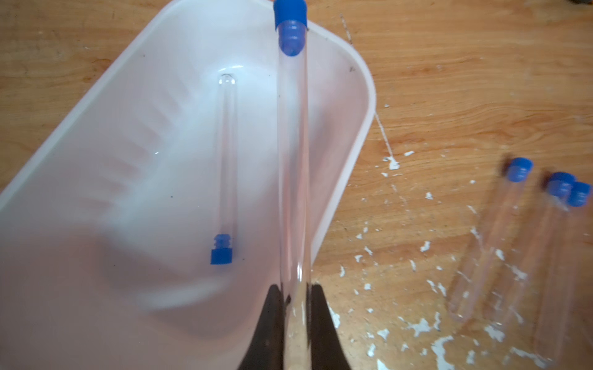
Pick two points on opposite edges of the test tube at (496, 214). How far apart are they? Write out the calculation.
True size ~ 16.6 cm
Edge pixels: (453, 318), (520, 158)
Size in pixels = sqrt((520 - 453)**2 + (318 - 158)**2) = 173 px
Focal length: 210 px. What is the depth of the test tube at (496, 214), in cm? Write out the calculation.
Distance from the camera = focal length * true size / size in pixels = 210 * 16.6 / 173 = 20.2 cm
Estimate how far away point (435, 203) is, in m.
0.199
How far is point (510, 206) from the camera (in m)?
0.204
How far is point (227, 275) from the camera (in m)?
0.166
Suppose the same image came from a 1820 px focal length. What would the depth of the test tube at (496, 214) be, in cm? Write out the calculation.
Distance from the camera = focal length * true size / size in pixels = 1820 * 16.6 / 173 = 174.6 cm
